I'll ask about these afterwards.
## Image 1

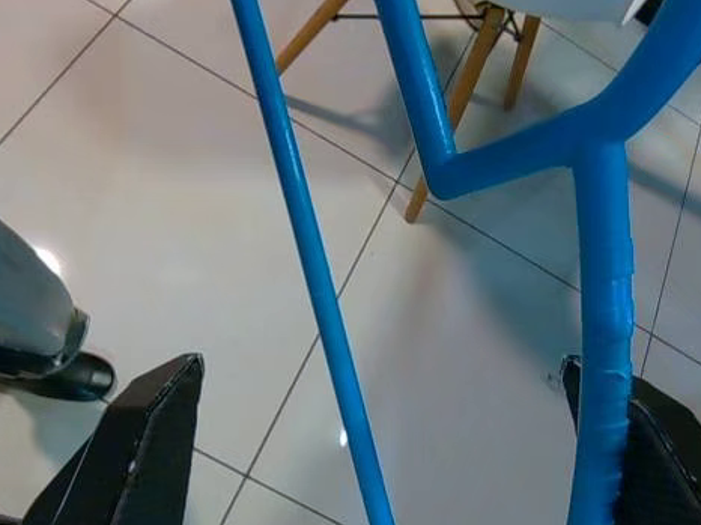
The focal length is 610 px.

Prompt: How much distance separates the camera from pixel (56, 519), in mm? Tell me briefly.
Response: The camera is 69 mm from pixel (56, 519).

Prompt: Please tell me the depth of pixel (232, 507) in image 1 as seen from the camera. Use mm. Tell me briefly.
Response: It's roughly 788 mm from the lens.

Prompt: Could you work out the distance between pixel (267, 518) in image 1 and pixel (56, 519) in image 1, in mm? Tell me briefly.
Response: roughly 793 mm

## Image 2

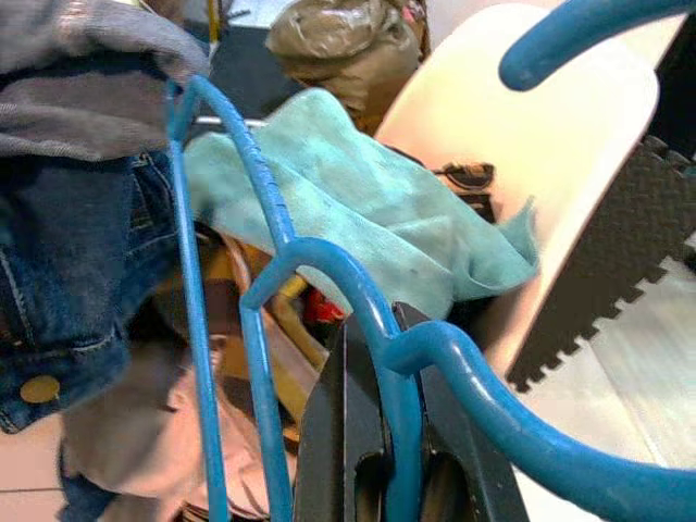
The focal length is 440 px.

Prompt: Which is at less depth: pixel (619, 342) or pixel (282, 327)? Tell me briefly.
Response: The closer one is pixel (282, 327).

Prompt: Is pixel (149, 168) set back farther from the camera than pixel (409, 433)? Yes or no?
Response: Yes

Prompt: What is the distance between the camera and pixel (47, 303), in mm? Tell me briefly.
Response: The camera is 280 mm from pixel (47, 303).

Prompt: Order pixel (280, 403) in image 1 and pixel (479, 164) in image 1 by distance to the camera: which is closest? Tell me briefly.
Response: Closer: pixel (479, 164) in image 1

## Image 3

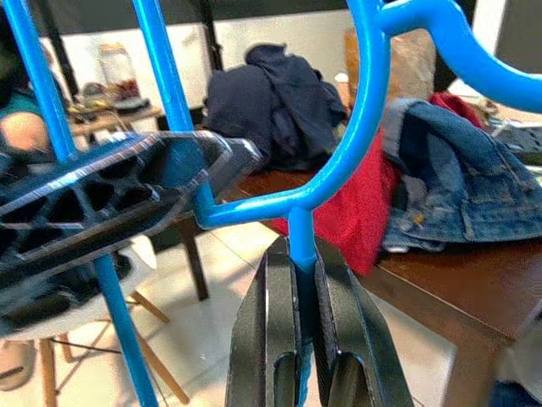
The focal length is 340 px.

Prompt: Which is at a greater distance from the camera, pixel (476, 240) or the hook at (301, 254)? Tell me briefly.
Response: It would be pixel (476, 240).

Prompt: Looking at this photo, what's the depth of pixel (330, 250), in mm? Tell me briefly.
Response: The camera is 88 mm from pixel (330, 250).

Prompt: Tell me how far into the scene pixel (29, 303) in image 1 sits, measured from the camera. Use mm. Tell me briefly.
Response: Roughly 457 mm from the viewpoint.

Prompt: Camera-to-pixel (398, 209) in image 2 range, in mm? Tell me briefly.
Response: Somewhere near 360 mm.

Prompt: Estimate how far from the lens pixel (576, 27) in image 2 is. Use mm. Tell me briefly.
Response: The camera is 76 mm from pixel (576, 27) in image 2.

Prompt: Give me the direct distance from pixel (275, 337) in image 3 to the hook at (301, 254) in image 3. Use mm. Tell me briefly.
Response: About 24 mm.

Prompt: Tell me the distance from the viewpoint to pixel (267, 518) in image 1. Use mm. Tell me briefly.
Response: About 794 mm.

